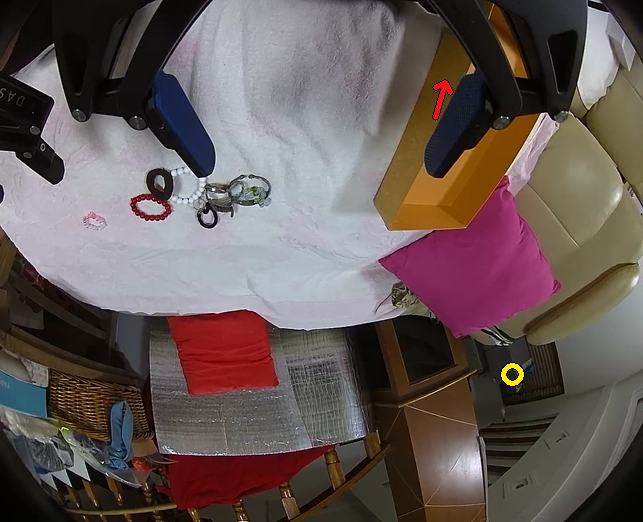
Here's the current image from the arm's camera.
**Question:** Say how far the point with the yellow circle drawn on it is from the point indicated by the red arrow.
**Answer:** Close to 467.0 cm.

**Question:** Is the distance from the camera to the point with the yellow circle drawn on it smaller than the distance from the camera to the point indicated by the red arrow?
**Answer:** no

